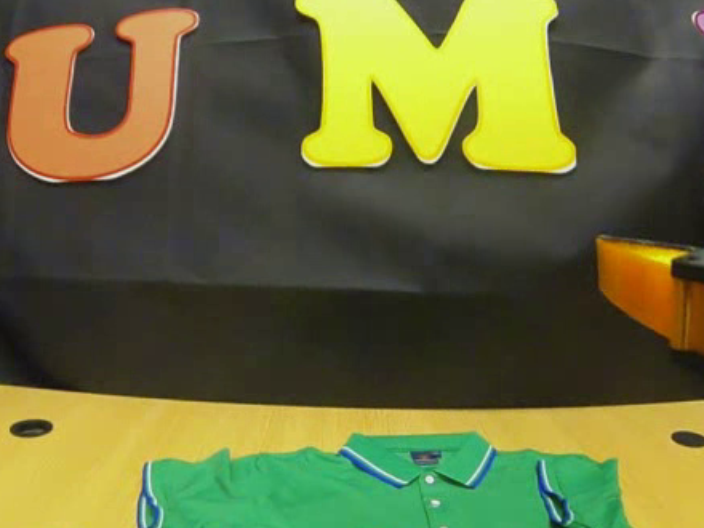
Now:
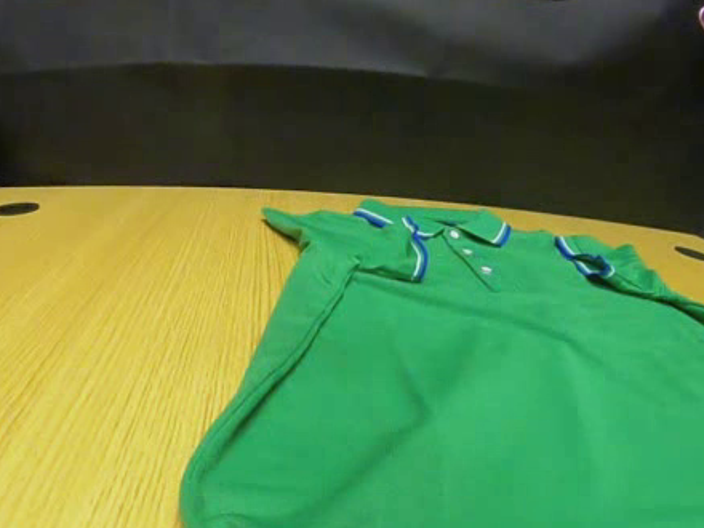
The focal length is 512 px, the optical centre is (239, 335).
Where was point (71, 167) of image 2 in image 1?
[89, 371]
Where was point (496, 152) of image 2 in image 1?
[501, 353]
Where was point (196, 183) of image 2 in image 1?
[203, 396]
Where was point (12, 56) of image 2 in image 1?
[26, 259]
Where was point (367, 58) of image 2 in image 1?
[366, 268]
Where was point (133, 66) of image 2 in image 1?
[139, 280]
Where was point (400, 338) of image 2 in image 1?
out of view
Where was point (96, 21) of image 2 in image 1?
[102, 230]
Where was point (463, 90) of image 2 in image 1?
[466, 293]
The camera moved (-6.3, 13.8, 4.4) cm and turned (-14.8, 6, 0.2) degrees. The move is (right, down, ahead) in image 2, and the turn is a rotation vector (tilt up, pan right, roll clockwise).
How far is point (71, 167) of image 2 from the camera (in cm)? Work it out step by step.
Match in image 1: (89, 371)
Lens distortion: too large to triangulate
Depth ~ 62.1 cm
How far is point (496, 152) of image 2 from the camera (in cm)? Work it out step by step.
Match in image 1: (501, 353)
Lens distortion: too large to triangulate
Depth ~ 57.0 cm
